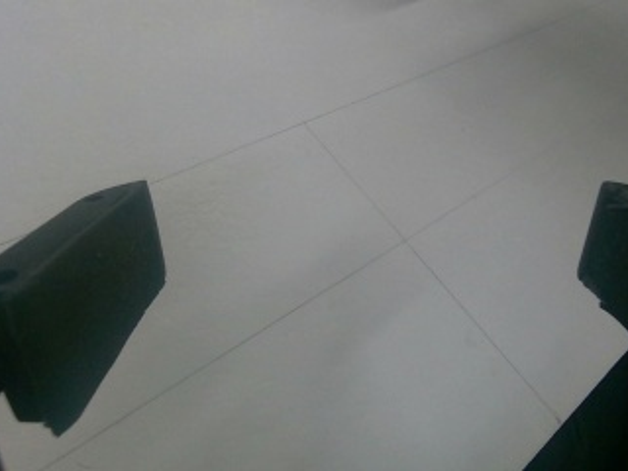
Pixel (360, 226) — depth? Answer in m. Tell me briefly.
Seen from the camera, pixel (360, 226) lies at a depth of 0.219 m.
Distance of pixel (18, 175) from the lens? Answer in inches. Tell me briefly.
The estimated depth of pixel (18, 175) from the camera is 8.2 in.
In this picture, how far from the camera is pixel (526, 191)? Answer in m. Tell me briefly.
The estimated depth of pixel (526, 191) from the camera is 0.246 m.
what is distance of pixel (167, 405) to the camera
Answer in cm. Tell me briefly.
In camera coordinates, pixel (167, 405) has a depth of 16.6 cm.
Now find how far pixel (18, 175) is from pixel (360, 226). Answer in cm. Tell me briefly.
The direct distance between pixel (360, 226) and pixel (18, 175) works out to 16.5 cm.
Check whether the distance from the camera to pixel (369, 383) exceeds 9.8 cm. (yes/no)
yes
